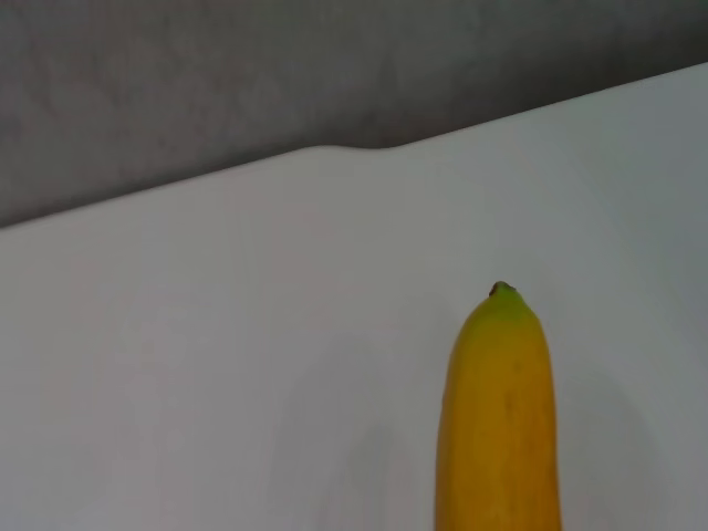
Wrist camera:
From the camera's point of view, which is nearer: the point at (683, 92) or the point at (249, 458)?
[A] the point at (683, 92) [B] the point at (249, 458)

[B] the point at (249, 458)

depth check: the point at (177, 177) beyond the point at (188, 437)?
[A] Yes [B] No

[A] Yes

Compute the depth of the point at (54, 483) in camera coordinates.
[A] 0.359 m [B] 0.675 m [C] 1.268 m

[A] 0.359 m

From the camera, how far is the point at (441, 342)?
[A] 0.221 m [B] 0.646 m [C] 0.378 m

[C] 0.378 m

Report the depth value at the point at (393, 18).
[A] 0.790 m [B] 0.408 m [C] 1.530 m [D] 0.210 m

[B] 0.408 m

